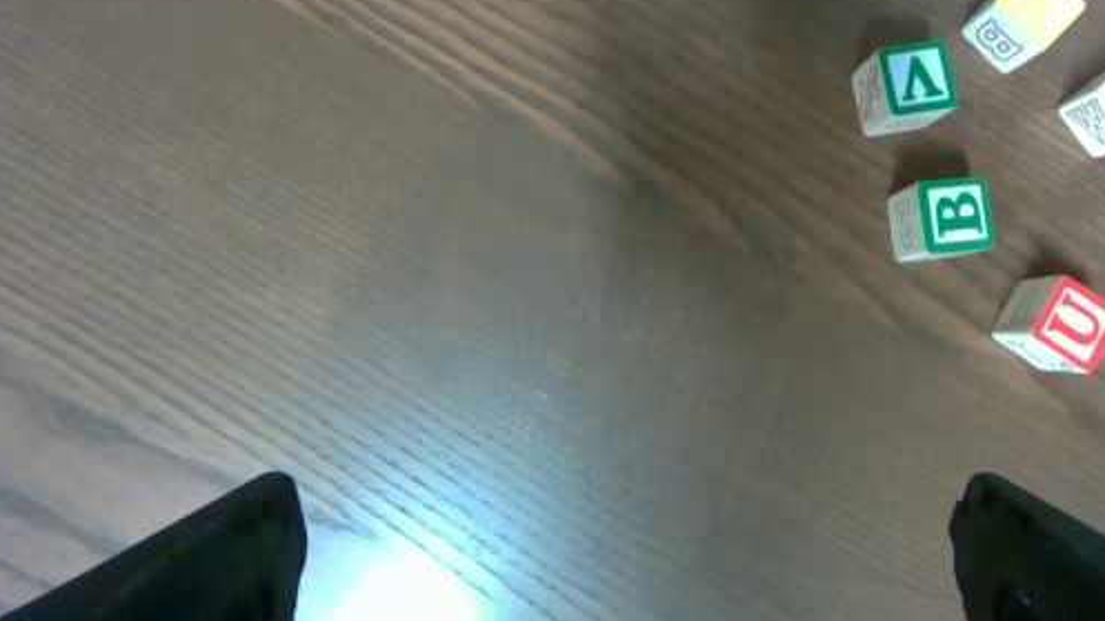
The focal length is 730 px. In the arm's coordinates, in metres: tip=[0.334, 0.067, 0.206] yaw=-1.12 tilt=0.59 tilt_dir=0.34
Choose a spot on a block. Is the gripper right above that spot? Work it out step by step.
Block: pixel (1034, 7)
Spot straight below the gripper: (580, 407)
Gap right in the image ≈ 0.190 m
Gap up in the image ≈ 0.171 m
Image right, in the arm's axes = (cos(yaw), sin(yaw)) = (cos(-1.12), sin(-1.12)) = (0.436, -0.900)
Image up, in the arm's axes = (-sin(yaw), cos(yaw)) = (0.900, 0.436)
Move = gap right × image right + gap up × image up = 0.190 × (0.436, -0.900) + 0.171 × (0.900, 0.436) = (0.237, -0.096) m
Target = tip + move = (0.334, 0.067) + (0.237, -0.096) = (0.571, -0.029) m
Length of the move = √(0.237² + (-0.096)²) = 0.256 m
Lined up (within 0.02 m)? 0.256 ≥ 0.02, so no
